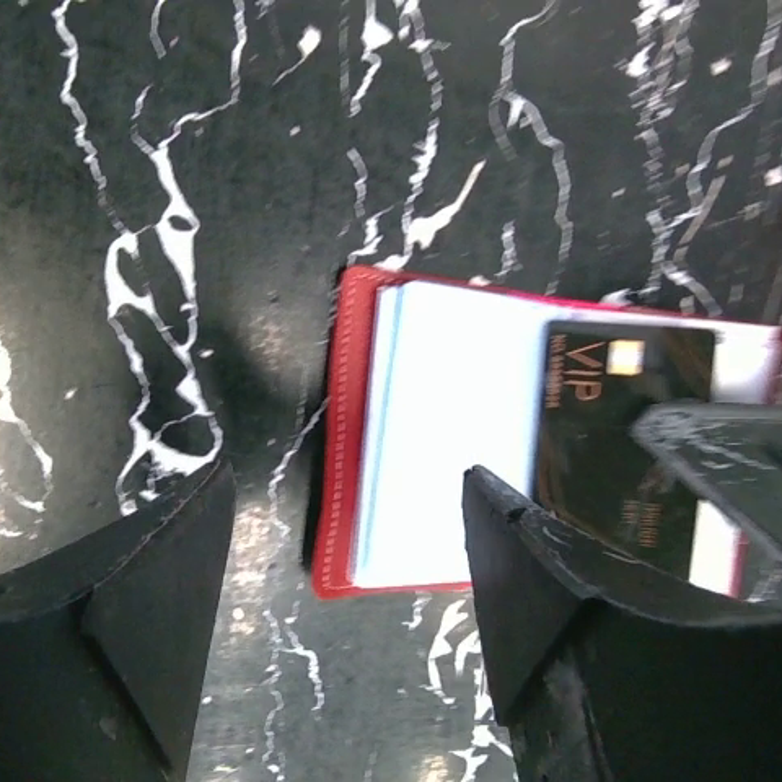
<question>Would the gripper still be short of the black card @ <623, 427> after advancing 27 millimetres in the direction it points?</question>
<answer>Yes.</answer>
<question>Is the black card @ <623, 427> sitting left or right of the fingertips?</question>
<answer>Right.</answer>
